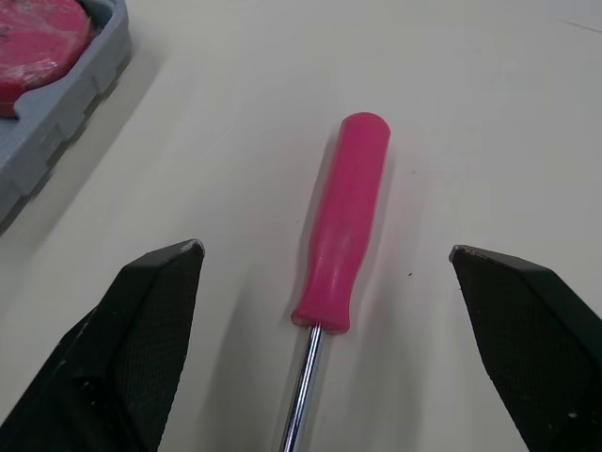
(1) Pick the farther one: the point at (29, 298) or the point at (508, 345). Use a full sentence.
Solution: Between the point at (29, 298) and the point at (508, 345), the greater distance from the camera belongs to the point at (29, 298).
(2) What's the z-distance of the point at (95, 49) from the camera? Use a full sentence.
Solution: The point at (95, 49) appears at a camera distance of 14.6cm.
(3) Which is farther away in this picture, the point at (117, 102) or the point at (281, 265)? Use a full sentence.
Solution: Comparing how far the point at (117, 102) and the point at (281, 265) are from the camera, the farther is the point at (117, 102).
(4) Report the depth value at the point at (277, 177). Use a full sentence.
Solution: Looking through the camera, the point at (277, 177) is about 16.0cm away.
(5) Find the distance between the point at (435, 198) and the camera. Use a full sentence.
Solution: Seen from the camera, the point at (435, 198) lies at a depth of 16.5cm.
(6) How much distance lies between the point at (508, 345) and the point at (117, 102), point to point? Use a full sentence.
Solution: The Euclidean distance from the point at (508, 345) to the point at (117, 102) measures 17.5cm.
